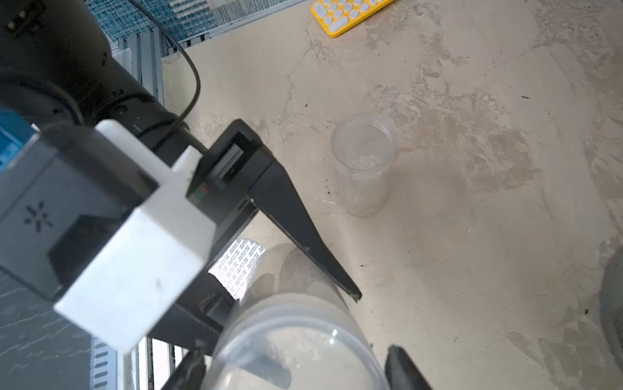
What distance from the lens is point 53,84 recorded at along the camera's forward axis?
124 millimetres

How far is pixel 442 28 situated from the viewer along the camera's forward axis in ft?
1.691

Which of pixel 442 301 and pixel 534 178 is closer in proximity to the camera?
pixel 442 301

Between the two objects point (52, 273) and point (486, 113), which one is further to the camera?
point (486, 113)

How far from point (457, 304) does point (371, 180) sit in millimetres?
168

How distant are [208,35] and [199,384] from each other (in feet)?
2.170

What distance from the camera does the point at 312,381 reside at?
0.086 meters

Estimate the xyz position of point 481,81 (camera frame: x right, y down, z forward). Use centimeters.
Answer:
(23.9, -15.0, 46.9)

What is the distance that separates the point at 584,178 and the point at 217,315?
44.7 cm

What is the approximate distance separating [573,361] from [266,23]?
61.7 cm

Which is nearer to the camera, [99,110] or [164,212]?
[164,212]

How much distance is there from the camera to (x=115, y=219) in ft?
0.226

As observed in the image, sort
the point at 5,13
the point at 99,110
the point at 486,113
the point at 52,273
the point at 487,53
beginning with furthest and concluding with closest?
the point at 487,53, the point at 486,113, the point at 99,110, the point at 5,13, the point at 52,273

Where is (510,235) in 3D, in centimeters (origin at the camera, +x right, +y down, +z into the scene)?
(23.0, 4.3, 38.9)

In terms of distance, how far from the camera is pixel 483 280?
0.376 m

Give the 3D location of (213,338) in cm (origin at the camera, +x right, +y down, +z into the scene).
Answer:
(-4.7, 6.3, 15.2)

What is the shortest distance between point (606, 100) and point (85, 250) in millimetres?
570

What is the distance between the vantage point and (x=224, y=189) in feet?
0.484

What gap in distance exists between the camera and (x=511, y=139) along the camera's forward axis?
431 mm

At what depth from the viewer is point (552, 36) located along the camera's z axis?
478 mm

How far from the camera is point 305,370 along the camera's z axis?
86 millimetres

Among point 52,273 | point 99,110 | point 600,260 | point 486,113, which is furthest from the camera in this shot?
point 486,113

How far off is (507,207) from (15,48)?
45.1 centimetres
